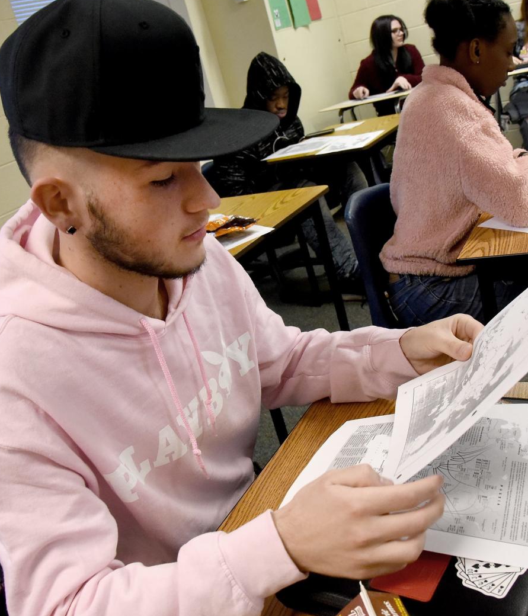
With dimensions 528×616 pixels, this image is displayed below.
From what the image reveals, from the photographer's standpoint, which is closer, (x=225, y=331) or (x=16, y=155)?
(x=16, y=155)

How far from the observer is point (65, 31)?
628 mm

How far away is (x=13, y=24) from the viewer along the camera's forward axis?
9.64ft

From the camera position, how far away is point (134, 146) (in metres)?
0.63

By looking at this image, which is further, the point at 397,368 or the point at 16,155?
the point at 397,368

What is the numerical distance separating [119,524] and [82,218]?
1.38 feet

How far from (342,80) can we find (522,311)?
5.73 meters

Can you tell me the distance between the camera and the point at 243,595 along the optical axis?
0.57m

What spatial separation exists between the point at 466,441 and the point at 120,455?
45 cm

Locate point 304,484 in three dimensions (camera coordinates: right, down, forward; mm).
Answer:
(54, 235, 750)

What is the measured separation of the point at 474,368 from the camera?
71 centimetres

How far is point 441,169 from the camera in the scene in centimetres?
156

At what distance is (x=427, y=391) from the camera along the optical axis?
2.58 ft

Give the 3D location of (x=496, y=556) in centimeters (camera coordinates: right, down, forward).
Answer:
(22, 24, 54)

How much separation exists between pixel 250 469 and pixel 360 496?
0.48m

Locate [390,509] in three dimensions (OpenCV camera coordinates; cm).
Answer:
(12, 19, 54)

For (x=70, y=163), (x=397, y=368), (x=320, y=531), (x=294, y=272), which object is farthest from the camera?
(x=294, y=272)

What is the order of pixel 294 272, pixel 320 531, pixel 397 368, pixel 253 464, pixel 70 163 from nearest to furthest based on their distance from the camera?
1. pixel 320 531
2. pixel 70 163
3. pixel 397 368
4. pixel 253 464
5. pixel 294 272

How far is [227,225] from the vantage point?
2043 millimetres

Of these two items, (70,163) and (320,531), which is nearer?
(320,531)

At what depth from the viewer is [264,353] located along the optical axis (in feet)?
3.41

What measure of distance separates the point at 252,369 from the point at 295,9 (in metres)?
4.84

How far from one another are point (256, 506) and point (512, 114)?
184 inches
